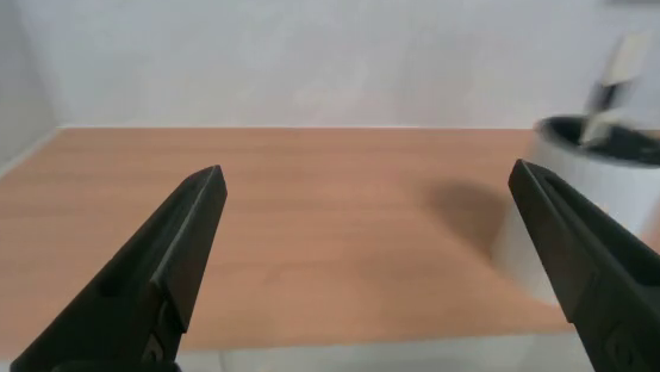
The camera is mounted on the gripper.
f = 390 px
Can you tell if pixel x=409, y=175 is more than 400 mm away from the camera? Yes
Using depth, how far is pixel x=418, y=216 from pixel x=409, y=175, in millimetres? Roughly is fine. ~128 mm
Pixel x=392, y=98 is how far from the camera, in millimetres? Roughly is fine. ~898 mm
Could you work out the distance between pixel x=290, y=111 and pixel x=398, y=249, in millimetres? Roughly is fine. ~479 mm
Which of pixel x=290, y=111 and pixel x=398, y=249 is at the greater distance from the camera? Pixel x=290, y=111
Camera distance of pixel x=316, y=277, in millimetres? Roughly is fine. ~489 mm
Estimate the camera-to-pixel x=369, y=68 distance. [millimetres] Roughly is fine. ~854 mm
